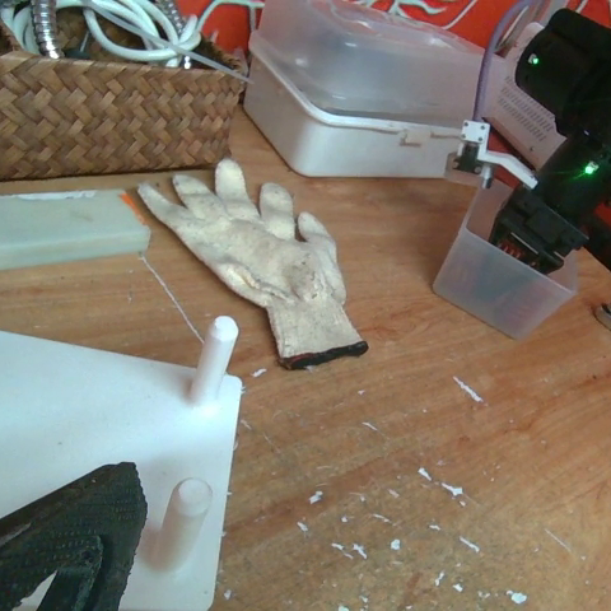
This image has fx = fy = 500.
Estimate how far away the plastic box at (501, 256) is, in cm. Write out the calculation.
Physical size ~ 10.4 cm
Edges: (458, 232), (571, 297)
Size in pixels = sqrt((571 - 458)**2 + (297 - 232)**2) = 130 px
Distance = focal length * physical size / size in pixels = 500 * 10.4 / 130 = 40.0 cm
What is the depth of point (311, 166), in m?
0.490
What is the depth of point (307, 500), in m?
0.261
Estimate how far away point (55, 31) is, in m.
0.310
